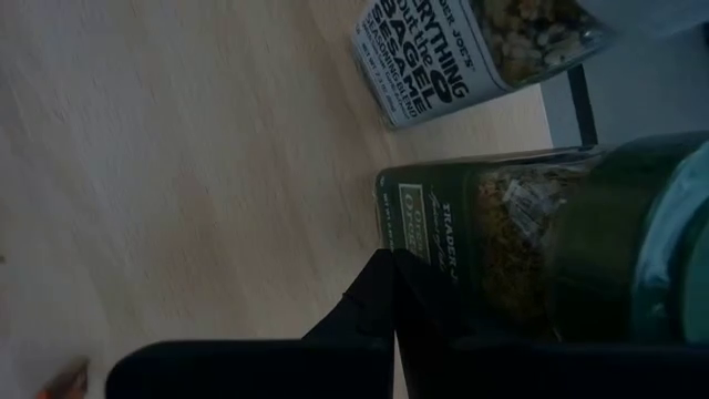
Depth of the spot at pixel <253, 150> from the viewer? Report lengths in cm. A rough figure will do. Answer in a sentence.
The z-distance from the camera to the spot at pixel <253, 150> is 13 cm.
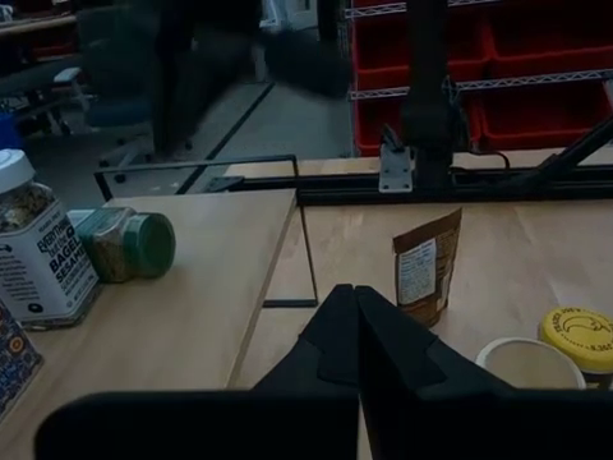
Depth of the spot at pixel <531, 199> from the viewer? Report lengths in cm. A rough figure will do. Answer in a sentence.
The z-distance from the camera to the spot at pixel <531, 199> is 59 cm.
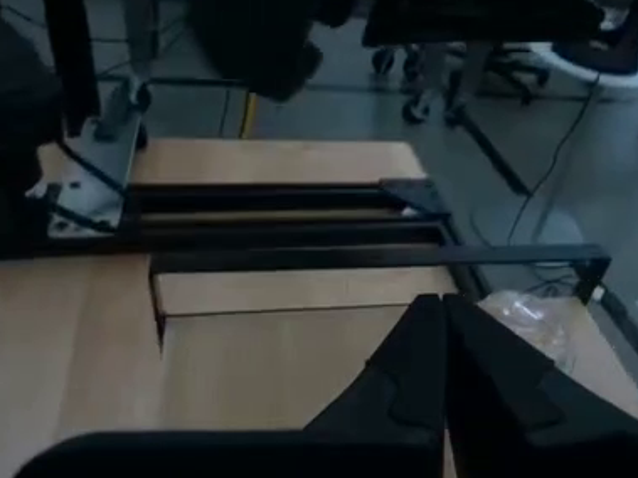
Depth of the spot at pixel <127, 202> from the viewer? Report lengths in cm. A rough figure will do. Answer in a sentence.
The z-distance from the camera to the spot at pixel <127, 202> is 49 cm.
